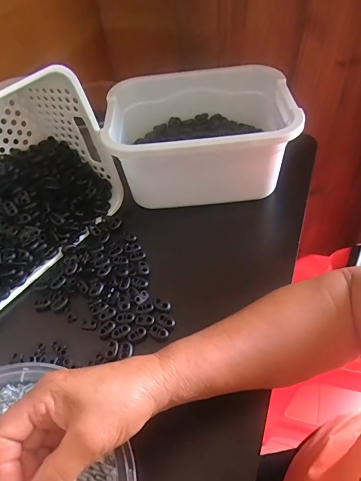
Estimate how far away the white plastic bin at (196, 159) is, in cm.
50.6
